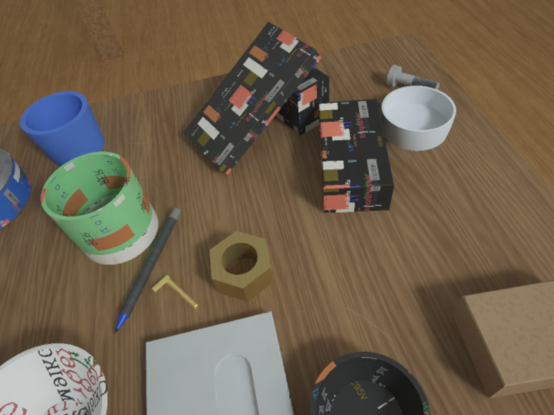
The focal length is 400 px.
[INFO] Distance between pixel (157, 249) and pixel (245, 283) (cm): 7.9
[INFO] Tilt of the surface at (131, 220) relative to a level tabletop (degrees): 90
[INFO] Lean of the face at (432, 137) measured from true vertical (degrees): 3
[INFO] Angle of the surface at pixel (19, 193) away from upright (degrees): 0
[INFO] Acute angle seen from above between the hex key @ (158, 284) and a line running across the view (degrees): 42
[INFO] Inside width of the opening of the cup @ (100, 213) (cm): 5.5
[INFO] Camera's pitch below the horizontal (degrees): 52
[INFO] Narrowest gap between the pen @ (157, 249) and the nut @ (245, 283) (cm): 4.3
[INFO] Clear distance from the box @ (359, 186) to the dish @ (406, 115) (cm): 0.4
